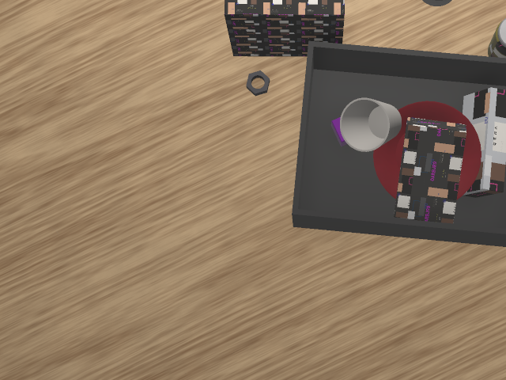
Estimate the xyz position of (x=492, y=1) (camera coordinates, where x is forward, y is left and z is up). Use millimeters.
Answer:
(2771, -436, 344)

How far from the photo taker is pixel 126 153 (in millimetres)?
2755

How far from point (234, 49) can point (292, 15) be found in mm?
256

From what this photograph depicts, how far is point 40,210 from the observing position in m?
2.75

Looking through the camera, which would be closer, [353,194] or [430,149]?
[430,149]

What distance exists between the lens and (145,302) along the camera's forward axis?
2.71m

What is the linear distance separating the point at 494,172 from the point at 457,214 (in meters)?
0.13

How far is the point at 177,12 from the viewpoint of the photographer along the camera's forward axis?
2791 millimetres

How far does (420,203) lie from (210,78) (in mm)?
469

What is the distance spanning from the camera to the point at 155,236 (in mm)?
2730

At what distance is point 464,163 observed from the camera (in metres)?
2.64

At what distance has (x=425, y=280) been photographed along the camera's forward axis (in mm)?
2699

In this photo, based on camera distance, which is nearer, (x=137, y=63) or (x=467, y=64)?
(x=467, y=64)

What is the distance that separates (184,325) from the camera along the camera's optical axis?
8.870 ft

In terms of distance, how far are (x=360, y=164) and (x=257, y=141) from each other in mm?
191

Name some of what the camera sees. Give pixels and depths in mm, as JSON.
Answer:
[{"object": "nut", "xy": [254, 76], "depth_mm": 2749}]

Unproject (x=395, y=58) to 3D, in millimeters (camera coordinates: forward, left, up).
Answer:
(2619, -246, 227)
